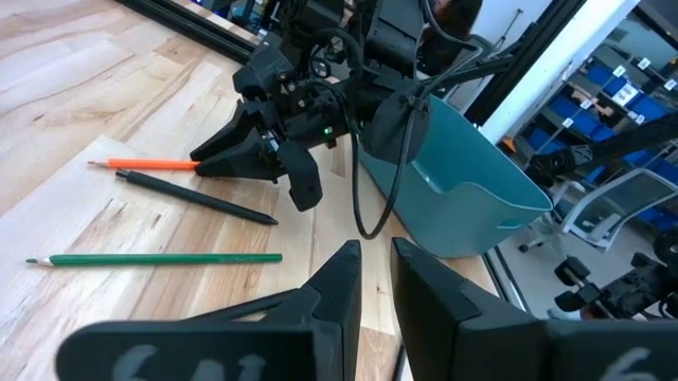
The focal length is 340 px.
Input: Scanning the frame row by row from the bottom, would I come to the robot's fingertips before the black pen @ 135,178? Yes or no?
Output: yes
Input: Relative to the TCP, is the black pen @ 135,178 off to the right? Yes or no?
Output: no
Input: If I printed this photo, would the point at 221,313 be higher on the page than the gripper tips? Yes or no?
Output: no
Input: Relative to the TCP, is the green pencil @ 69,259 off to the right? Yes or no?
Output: no
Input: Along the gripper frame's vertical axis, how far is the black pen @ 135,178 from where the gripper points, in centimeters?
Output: 3.2 centimeters down
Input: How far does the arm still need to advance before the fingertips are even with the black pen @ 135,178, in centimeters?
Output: 18.3 centimeters
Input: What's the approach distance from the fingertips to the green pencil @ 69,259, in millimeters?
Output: 96 millimeters
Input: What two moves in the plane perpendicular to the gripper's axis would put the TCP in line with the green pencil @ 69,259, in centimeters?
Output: 18.8 centimeters to the left; 6.1 centimeters down
